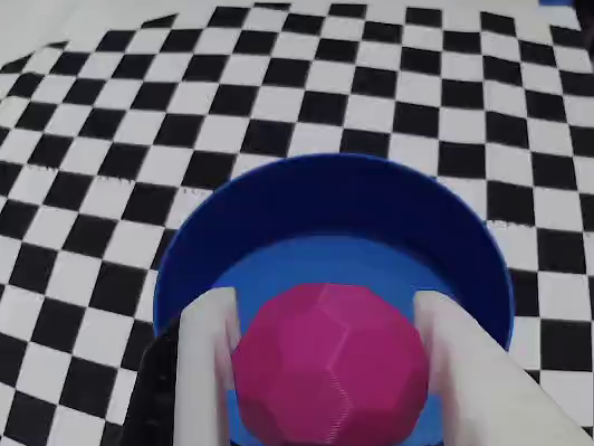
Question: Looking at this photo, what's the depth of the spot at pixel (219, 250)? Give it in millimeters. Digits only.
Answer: 207

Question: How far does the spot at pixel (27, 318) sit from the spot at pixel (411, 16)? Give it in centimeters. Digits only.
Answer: 24.2

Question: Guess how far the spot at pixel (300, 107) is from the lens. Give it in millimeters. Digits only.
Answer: 267

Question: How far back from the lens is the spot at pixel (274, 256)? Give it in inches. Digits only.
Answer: 8.7

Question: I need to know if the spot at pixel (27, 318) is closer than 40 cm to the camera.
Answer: yes

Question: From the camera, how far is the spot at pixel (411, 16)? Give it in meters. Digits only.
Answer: 0.308

